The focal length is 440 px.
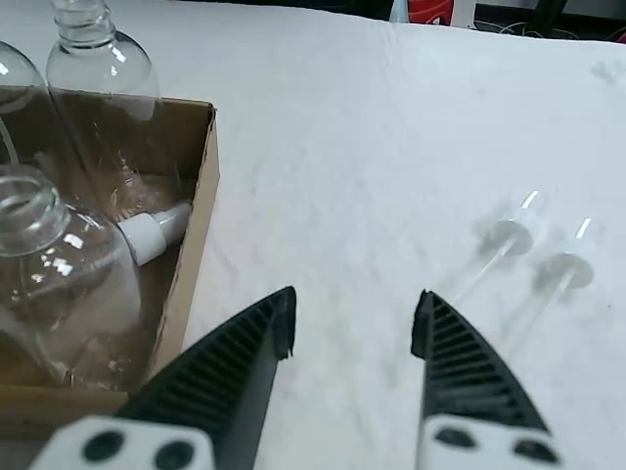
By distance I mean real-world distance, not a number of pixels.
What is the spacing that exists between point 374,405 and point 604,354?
134 millimetres

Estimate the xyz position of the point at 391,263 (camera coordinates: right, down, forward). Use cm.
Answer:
(4.3, 1.7, 26.4)

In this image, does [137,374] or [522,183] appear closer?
[137,374]

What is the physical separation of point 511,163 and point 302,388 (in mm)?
239

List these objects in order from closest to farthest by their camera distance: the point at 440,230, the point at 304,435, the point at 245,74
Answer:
the point at 304,435
the point at 440,230
the point at 245,74

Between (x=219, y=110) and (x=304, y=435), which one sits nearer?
(x=304, y=435)

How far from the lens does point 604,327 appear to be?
253 mm

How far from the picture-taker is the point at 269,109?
0.35 meters

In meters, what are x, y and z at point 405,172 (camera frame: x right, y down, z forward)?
(0.061, -0.045, 0.318)

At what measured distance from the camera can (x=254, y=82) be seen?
1.213ft

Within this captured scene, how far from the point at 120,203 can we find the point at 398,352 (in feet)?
0.61

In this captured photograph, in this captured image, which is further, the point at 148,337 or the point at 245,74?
the point at 245,74

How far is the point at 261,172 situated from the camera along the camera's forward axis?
0.30 m

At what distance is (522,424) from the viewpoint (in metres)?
0.08

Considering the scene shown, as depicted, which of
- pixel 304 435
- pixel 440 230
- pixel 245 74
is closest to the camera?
pixel 304 435

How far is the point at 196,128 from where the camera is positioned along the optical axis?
0.27 metres

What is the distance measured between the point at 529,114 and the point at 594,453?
283 mm

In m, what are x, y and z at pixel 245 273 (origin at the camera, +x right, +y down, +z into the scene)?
(-0.043, 0.022, 0.248)

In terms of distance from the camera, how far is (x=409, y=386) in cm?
22.0

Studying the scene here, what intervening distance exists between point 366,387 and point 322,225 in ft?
0.34

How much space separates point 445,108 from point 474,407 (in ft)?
1.09

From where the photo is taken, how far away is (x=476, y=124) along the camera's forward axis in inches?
14.51

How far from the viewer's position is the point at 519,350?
23.8cm
